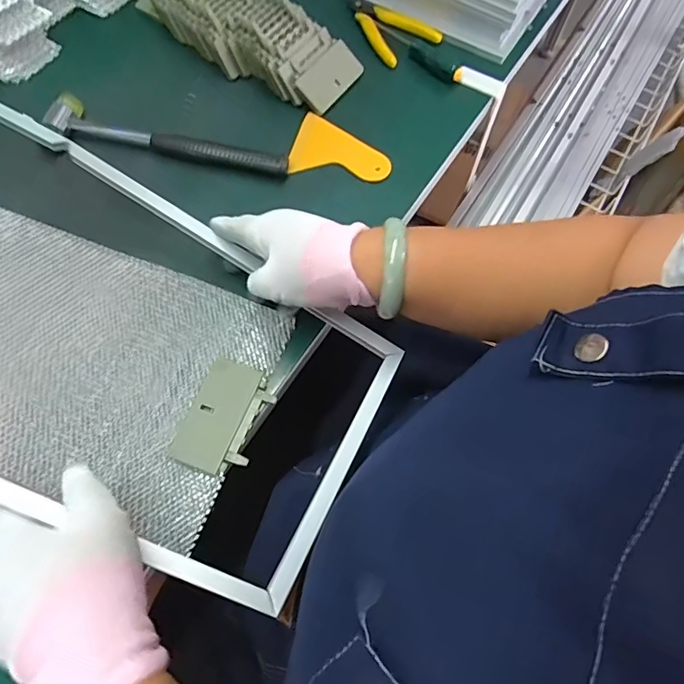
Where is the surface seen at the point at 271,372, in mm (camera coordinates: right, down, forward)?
(-57, 25, 411)

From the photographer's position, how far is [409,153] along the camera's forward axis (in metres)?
0.595

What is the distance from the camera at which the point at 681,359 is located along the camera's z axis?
0.199 meters

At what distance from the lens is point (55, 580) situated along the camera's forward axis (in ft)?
0.817

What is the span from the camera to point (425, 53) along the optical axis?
0.573 meters

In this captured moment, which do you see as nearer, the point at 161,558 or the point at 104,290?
the point at 161,558

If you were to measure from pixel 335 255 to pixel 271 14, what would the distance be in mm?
343

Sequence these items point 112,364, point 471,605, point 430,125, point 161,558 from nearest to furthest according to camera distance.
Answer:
point 471,605 < point 161,558 < point 112,364 < point 430,125

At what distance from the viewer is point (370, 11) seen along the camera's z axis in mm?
607

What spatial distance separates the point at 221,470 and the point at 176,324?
5.11 inches

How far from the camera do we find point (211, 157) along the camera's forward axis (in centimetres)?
49.1

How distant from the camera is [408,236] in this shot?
1.177ft

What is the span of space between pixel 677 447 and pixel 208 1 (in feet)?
1.934

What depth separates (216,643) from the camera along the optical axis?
399 millimetres

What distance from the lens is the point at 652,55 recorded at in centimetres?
89.6

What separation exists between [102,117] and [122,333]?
273mm

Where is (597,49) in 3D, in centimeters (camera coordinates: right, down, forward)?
(41.5, -47.4, 82.5)

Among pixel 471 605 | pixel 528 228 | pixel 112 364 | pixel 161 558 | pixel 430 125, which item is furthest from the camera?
pixel 430 125

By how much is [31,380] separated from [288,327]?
0.206 m

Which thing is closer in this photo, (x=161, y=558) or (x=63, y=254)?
(x=161, y=558)

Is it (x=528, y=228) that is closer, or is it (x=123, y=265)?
(x=528, y=228)

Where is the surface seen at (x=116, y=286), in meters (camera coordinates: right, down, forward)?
(-0.191, -0.047, 0.432)

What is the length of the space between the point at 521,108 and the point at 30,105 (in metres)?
0.648
